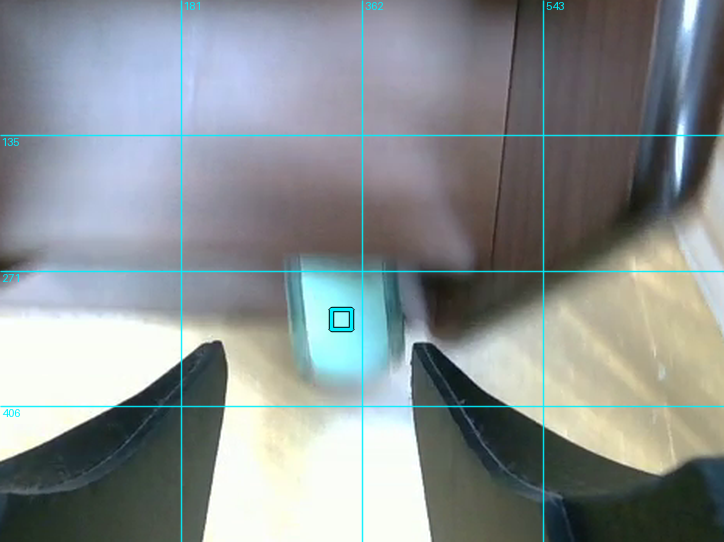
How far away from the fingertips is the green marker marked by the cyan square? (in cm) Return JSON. {"estimate_cm": 2.1}
